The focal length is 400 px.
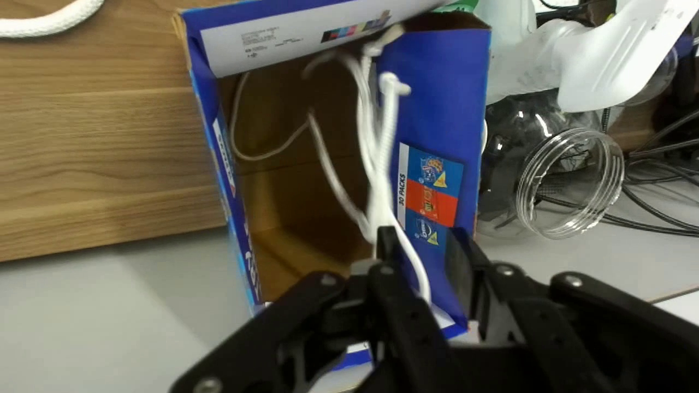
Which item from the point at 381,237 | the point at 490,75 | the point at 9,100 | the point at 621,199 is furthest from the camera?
the point at 621,199

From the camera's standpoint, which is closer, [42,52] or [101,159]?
[42,52]

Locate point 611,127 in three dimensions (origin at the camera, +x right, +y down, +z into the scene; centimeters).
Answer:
(39.2, -10.8, 60.3)

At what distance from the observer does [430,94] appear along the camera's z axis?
0.256 metres

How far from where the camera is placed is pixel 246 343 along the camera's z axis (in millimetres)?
93

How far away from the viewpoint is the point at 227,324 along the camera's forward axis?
1.223 feet

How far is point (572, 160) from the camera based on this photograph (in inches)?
20.54

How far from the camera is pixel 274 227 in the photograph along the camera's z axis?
0.483 m

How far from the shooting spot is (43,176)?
0.387 m

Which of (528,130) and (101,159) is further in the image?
(528,130)

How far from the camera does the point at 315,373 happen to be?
116 millimetres

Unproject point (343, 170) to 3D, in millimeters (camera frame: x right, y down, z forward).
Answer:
(-9, -34, 474)

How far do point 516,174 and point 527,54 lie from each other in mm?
157

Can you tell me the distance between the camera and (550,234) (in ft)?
1.459

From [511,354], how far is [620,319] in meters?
0.035

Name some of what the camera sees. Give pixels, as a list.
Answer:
- clear jar [568,180]

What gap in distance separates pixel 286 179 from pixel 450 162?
0.791 feet

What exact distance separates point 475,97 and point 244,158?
0.276m
